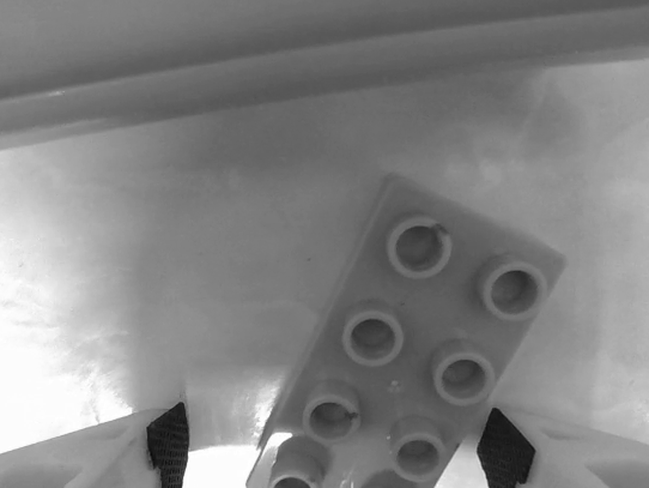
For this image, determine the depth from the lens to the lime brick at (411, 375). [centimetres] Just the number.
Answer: 8.6
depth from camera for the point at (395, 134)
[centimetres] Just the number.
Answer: 8.0
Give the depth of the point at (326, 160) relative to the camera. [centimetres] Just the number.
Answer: 8.2
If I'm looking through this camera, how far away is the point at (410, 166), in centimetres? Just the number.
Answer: 8.1
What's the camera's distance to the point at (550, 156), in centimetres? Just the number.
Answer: 7.9
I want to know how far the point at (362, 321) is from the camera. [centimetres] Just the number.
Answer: 8.5
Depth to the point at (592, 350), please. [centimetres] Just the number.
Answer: 8.6
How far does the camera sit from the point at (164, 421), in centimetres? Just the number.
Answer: 8.3
